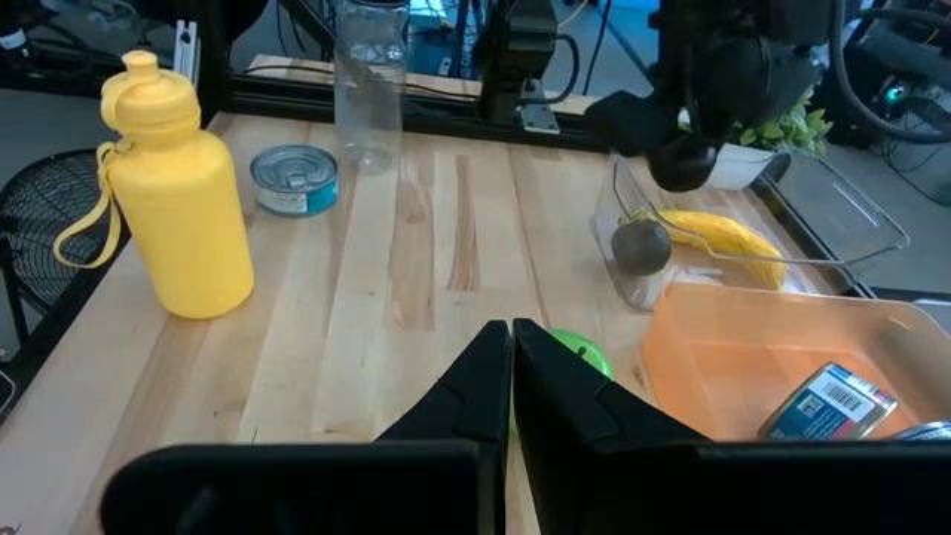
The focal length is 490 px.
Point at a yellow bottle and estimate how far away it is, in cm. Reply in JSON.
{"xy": [167, 168], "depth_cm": 29.4}
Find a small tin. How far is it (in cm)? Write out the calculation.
Pixel: (294, 168)
Endpoints: (254, 180), (336, 180)
Size in pixels = 336 - 254 = 82 px
Actual size: about 7.7 cm
Depth = focal length * actual size / size in pixels = 490 * 7.7 / 82 = 46.0 cm
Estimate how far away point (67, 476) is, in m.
0.286
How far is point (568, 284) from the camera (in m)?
0.476
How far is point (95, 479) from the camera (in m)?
0.288
